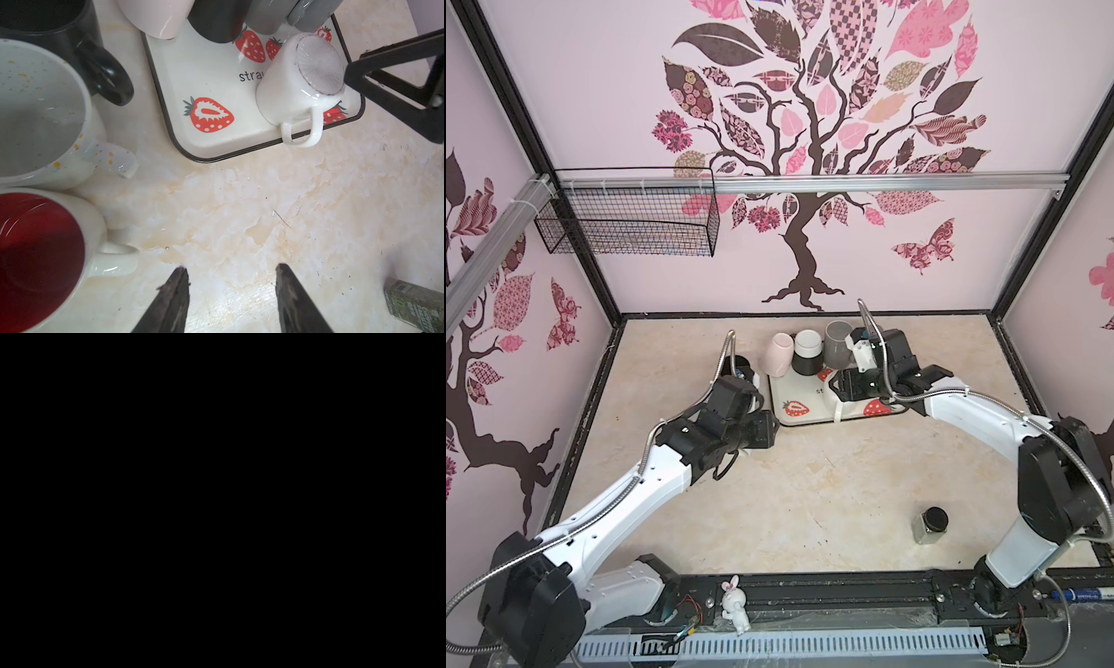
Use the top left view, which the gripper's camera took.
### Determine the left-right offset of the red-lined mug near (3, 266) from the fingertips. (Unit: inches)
7.4 inches left

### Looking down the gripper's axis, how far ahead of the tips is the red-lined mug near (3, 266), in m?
0.061 metres

